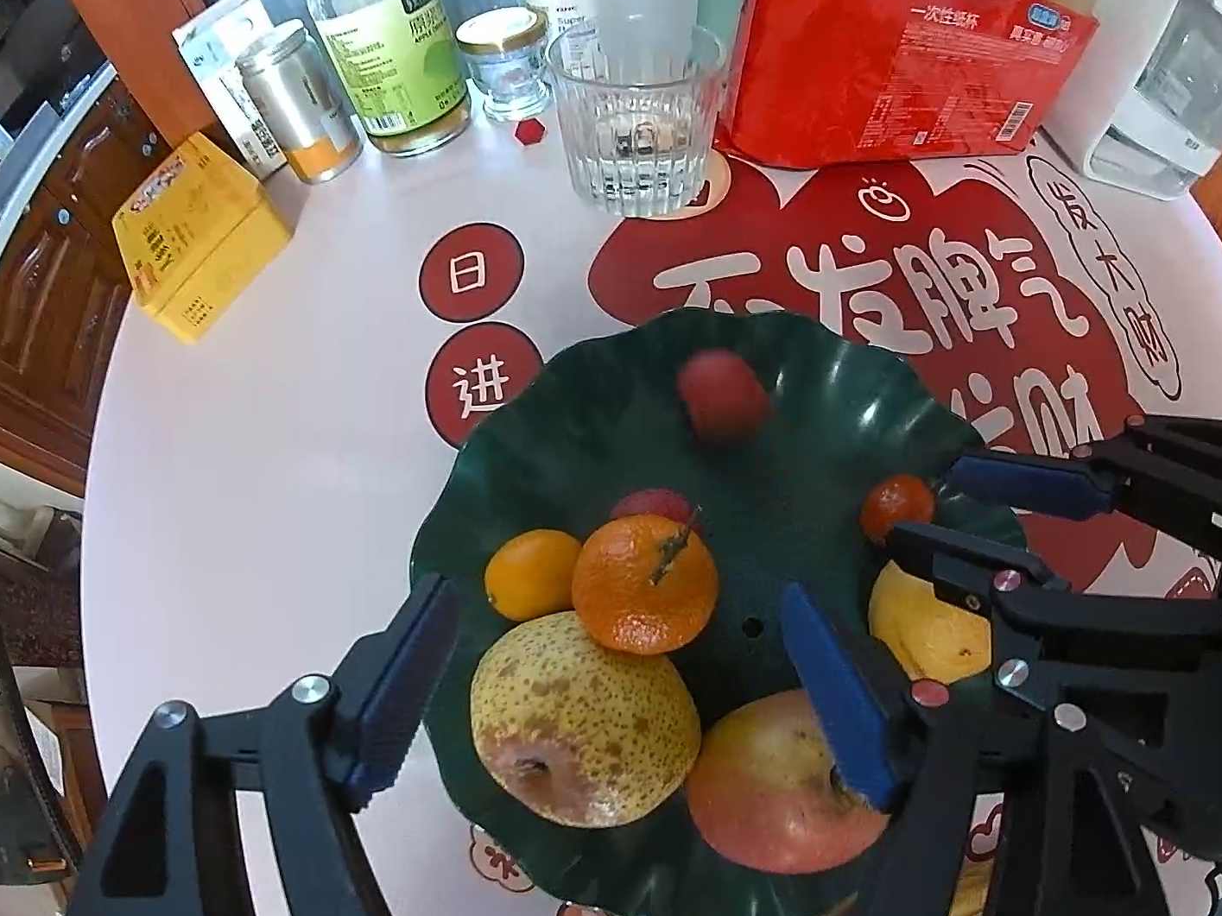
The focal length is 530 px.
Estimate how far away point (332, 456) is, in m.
0.223
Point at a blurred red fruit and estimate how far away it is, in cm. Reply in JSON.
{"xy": [722, 405], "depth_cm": 18.9}
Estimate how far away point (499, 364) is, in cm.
23.4
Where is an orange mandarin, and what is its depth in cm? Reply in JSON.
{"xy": [642, 583], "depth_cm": 13.0}
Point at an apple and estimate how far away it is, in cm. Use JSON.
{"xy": [781, 786], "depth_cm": 11.8}
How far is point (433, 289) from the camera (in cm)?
25.0
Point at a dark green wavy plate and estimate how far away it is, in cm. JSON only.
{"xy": [800, 484], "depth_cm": 20.0}
